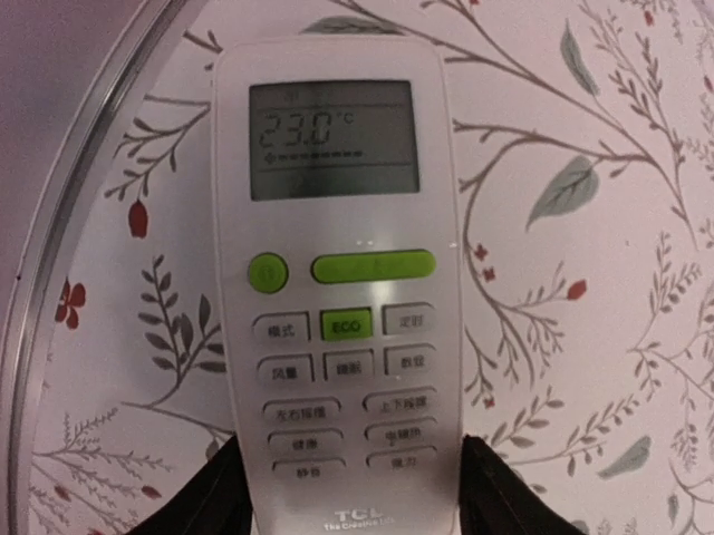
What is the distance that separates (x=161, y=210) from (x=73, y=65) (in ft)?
0.197

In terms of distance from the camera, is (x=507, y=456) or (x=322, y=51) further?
(x=507, y=456)

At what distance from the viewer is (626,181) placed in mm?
105

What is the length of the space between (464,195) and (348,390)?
6.0cm

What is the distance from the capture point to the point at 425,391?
0.082 meters

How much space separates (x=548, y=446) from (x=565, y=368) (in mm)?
30

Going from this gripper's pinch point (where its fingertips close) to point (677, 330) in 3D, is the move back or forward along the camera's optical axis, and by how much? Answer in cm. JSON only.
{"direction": "forward", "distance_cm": 2.0}

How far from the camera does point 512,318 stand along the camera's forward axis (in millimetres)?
105

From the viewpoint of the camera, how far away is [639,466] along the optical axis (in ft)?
0.391

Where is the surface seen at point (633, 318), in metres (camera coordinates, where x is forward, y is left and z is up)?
(0.110, -0.100, -0.020)

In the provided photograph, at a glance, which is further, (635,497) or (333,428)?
(635,497)

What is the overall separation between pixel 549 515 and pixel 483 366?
5.4 centimetres

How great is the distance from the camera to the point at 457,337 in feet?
0.272

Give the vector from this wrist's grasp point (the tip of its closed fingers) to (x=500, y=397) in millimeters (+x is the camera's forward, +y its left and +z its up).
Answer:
(14, -45, 10)

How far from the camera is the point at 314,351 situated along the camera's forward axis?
0.260 feet

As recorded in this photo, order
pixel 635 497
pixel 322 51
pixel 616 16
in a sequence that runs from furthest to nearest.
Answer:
pixel 635 497, pixel 616 16, pixel 322 51

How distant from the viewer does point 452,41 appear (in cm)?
9.6

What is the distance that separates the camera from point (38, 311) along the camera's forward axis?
9.2 centimetres

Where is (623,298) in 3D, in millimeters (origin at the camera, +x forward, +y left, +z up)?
(109, -93, -12)

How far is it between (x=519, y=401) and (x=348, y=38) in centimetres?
11.5

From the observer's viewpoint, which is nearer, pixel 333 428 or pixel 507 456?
pixel 333 428

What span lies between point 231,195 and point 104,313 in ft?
0.193

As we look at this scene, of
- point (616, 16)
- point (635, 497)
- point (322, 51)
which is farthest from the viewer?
point (635, 497)

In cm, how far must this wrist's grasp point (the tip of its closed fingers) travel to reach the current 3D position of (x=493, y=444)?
4.8

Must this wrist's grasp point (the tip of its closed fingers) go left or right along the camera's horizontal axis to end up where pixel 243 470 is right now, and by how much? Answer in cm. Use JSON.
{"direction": "left", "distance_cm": 2.7}

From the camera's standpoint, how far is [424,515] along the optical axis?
0.278ft

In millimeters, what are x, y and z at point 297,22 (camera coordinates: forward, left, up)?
(92, 16, 67)
